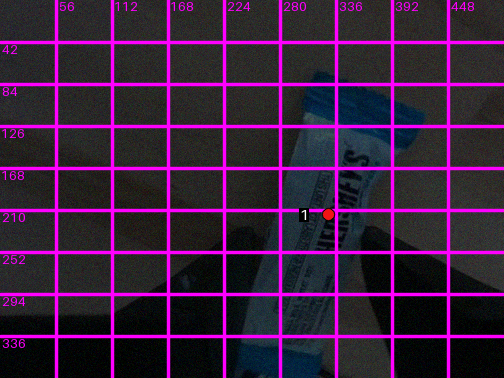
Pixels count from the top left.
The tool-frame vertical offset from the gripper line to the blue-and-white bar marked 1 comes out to 0.015 metres up.
